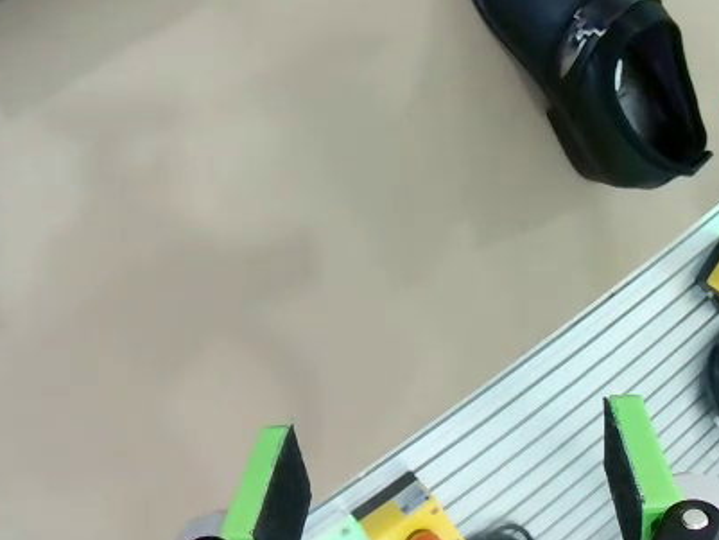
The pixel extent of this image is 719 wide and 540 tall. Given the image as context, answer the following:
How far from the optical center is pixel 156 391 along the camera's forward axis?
0.395 meters

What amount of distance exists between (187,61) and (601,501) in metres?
0.666

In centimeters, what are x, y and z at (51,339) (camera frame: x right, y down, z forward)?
(-18.9, 4.3, 36.8)

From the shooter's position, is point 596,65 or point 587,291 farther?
point 587,291

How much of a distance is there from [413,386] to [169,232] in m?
0.197

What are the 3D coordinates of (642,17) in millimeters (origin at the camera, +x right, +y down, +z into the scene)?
(173, -158, 356)

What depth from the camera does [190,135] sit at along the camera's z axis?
37.5 cm

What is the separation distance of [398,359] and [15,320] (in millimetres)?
254

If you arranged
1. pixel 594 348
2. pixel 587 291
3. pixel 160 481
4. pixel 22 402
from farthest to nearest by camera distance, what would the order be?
1. pixel 594 348
2. pixel 587 291
3. pixel 160 481
4. pixel 22 402

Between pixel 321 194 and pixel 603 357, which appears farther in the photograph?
pixel 603 357

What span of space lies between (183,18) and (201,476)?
288 mm

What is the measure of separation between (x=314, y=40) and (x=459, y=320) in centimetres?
21.4

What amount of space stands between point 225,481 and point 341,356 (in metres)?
0.117

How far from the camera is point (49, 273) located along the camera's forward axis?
0.361 meters

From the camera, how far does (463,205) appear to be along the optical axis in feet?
1.446

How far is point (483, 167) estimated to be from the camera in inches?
17.33

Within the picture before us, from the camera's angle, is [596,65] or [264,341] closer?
[596,65]

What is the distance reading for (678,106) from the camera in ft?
1.284

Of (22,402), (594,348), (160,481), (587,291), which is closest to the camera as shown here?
(22,402)

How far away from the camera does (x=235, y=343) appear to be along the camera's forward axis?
406 millimetres

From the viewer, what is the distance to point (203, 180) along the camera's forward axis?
1.255ft

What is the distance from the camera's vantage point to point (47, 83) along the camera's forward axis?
34.2cm

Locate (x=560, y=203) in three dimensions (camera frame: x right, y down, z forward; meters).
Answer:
(0.148, -0.049, 0.465)
